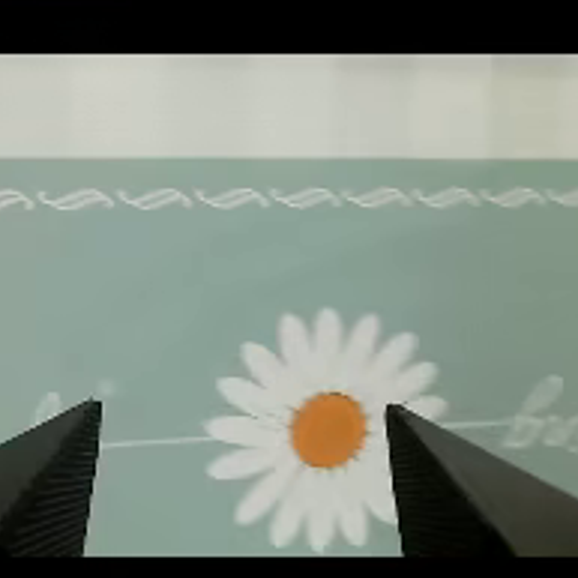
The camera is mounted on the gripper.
The depth of the surface at (220, 211) is 0.327 m.
The surface at (43, 333) lies at a distance from the surface at (483, 408) of about 0.214 m.
The surface at (456, 187) lies at a distance from the surface at (486, 471) of about 0.274 m.
Of the surface at (43, 333) and the surface at (486, 471), the lower depth value goes to the surface at (486, 471).
The surface at (483, 408) sits 0.360 m from the camera.
The surface at (456, 187) is at a depth of 0.350 m.
The photo places the surface at (181, 444) at a depth of 0.328 m.
The 3D distance between the surface at (199, 223) and the surface at (220, 211) comes to 0.011 m.
